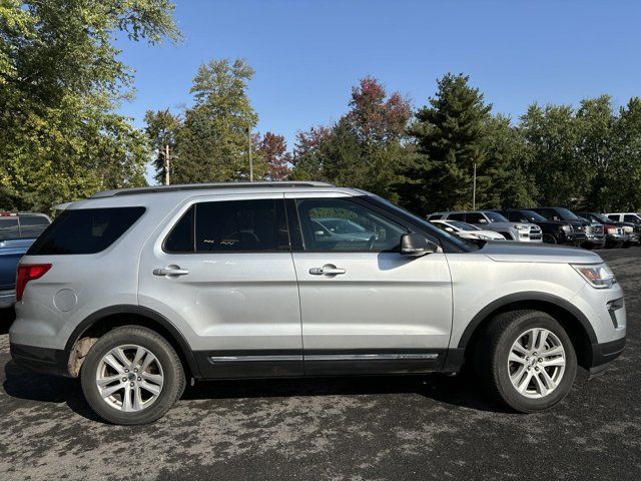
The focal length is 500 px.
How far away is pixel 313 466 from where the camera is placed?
310 cm

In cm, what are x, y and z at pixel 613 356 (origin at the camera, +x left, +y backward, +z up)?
(-225, -380, -89)

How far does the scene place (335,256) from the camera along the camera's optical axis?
369cm

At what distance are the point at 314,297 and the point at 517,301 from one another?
152 centimetres

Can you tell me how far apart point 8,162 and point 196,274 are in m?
12.6

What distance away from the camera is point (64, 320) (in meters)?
3.72

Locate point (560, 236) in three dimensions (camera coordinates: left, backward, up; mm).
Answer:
(-9067, -18719, 133)

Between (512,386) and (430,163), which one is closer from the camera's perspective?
(512,386)

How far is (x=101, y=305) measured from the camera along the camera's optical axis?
369 centimetres

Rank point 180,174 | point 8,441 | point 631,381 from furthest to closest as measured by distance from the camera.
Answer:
point 180,174, point 631,381, point 8,441

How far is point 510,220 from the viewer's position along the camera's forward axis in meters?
19.8

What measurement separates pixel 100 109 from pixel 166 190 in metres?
14.6

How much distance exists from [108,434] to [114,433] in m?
0.04

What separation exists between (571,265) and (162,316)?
3.10 meters

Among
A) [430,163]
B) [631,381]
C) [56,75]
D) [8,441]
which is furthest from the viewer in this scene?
[430,163]

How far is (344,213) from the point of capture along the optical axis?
392cm

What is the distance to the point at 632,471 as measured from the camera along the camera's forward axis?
2.94 m

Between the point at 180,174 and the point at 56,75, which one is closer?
the point at 56,75

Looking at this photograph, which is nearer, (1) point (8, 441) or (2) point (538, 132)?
(1) point (8, 441)

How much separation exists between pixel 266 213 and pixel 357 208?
2.31 feet

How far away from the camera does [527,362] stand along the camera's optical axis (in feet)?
12.3

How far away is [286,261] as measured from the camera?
369cm

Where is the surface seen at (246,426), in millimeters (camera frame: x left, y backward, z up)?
(551, -3705, -1390)
